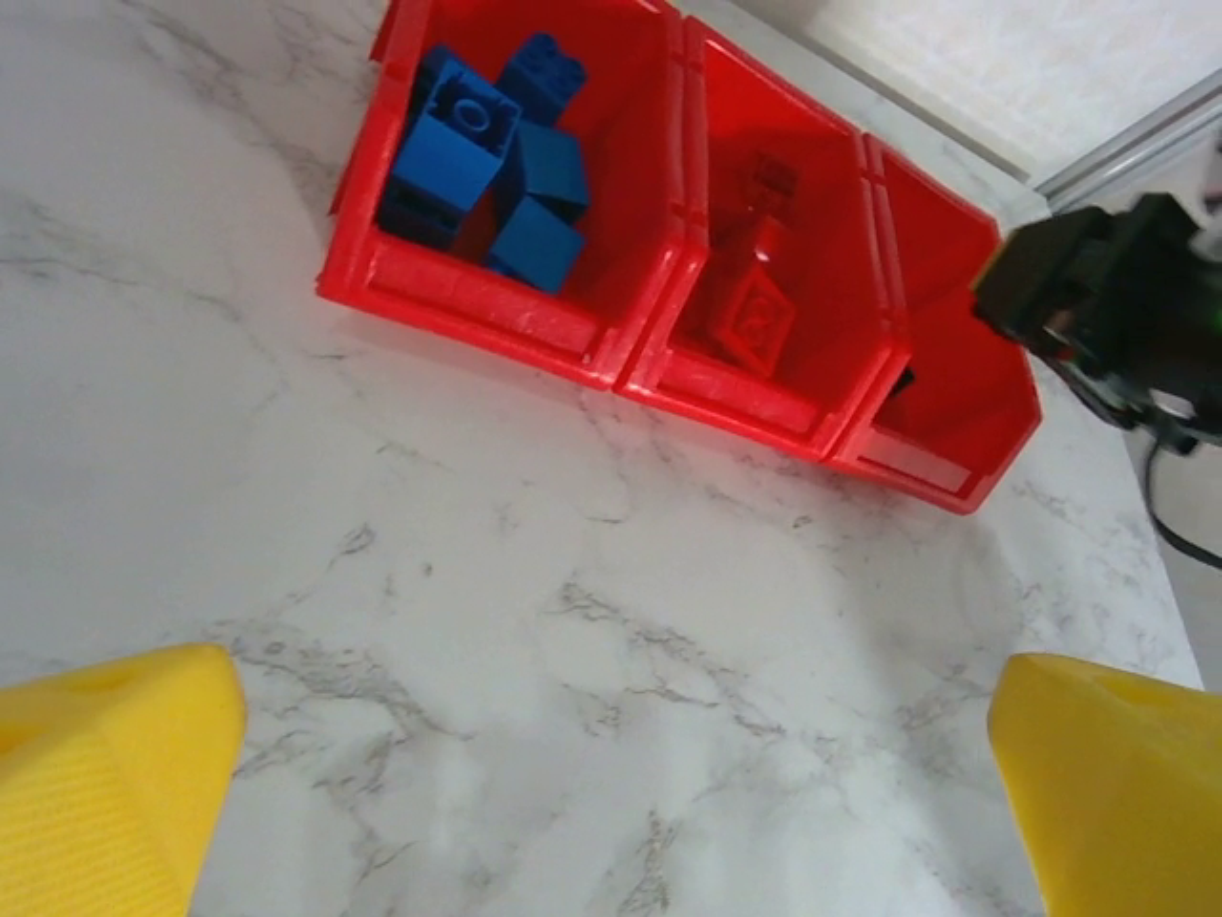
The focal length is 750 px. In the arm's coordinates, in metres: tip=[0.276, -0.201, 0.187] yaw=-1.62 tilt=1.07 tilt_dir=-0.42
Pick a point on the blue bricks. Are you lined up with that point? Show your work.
Blue bricks: at (480, 163)
Where the gripper would land if lowered straight down: (300, 750)
Offset right in the image ≈ 0.012 m
Offset up in the image ≈ 0.195 m
Image right, in the arm's axes = (cos(yaw), sin(yaw)) = (cos(-1.62), sin(-1.62)) = (-0.049, -0.999)
Image up, in the arm's axes = (-sin(yaw), cos(yaw)) = (0.999, -0.049)
Move = offset right × image right + offset up × image up = 0.012 × (-0.049, -0.999) + 0.195 × (0.999, -0.049) = (0.194, -0.022) m
Target = tip + move = (0.276, -0.201) + (0.194, -0.022) = (0.470, -0.223) m
Distance to move = √(0.194² + (-0.022)²) = 0.195 m
Lined up (within 0.02 m)? 0.195 ≥ 0.02, so no
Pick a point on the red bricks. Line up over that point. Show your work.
Red bricks: at (755, 287)
Where the gripper would land if lowered straight down: (300, 750)
Offset right in the image ≈ 0.156 m
Offset up in the image ≈ 0.209 m
Image right, in the arm's axes = (cos(yaw), sin(yaw)) = (cos(-1.62), sin(-1.62)) = (-0.049, -0.999)
Image up, in the arm's axes = (-sin(yaw), cos(yaw)) = (0.999, -0.049)
Move = offset right × image right + offset up × image up = 0.156 × (-0.049, -0.999) + 0.209 × (0.999, -0.049) = (0.201, -0.166) m
Target = tip + move = (0.276, -0.201) + (0.201, -0.166) = (0.477, -0.367) m
Distance to move = √(0.201² + (-0.166)²) = 0.261 m
Lined up already (within 0.02 m)? 0.261 ≥ 0.02, so no
